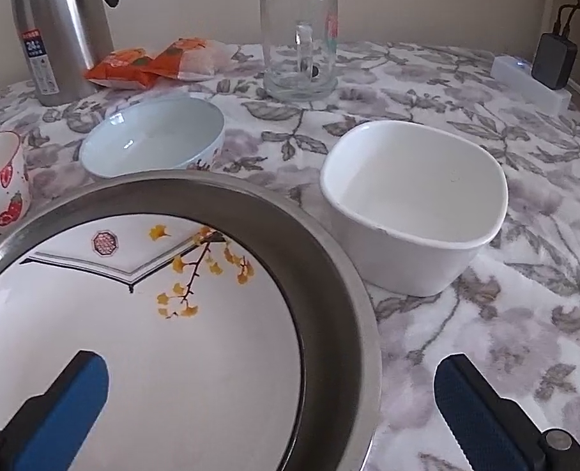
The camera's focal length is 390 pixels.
- depth of pixel (109, 64) (centimeters): 42.3
- estimated depth of pixel (538, 112) (centimeters): 39.8
- depth reading for pixel (459, 415) (centimeters): 8.7
